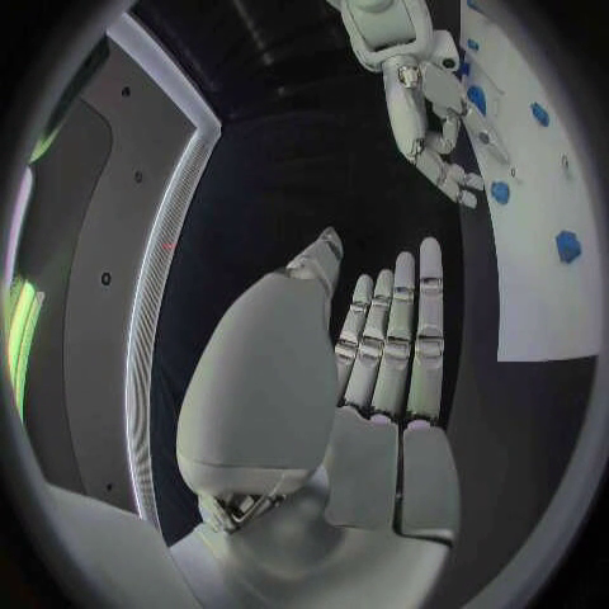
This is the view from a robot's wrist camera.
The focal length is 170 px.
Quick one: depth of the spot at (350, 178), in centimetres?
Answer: 64.6 cm.
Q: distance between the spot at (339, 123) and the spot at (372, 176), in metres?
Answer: 0.406 m.
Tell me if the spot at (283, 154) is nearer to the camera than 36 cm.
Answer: No.
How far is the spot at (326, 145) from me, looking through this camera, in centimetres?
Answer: 73.3 cm.
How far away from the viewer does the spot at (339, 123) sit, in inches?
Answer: 28.9 in.
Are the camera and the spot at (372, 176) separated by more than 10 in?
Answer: Yes.
